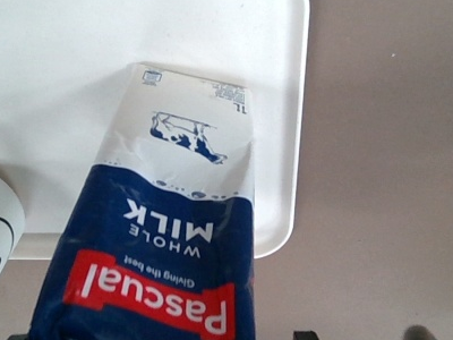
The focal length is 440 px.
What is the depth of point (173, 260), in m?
0.15
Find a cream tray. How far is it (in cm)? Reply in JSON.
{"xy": [54, 18], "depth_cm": 26.2}
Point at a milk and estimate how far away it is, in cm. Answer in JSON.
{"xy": [156, 280], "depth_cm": 14.4}
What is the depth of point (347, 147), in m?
0.30
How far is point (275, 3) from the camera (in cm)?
24.7
